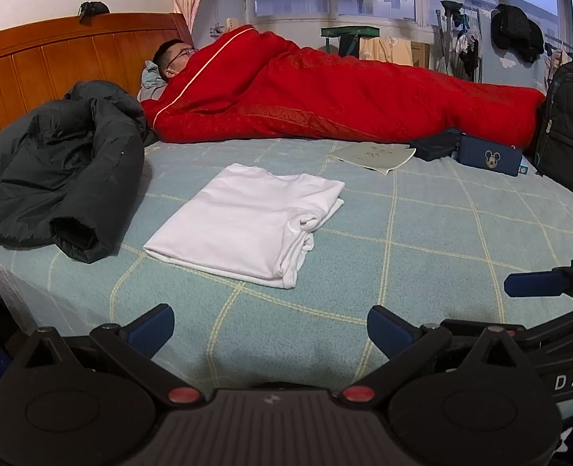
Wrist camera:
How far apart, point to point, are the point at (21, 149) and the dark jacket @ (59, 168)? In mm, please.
Roughly 98 mm.

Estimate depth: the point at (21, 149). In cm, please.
It's 38.3 cm away.

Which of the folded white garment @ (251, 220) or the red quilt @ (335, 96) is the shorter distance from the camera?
Closer: the folded white garment

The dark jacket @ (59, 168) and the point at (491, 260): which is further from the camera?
The dark jacket @ (59, 168) is further away.

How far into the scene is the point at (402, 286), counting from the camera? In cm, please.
32.1 cm or so.

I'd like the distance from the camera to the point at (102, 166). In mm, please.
Around 399 mm.

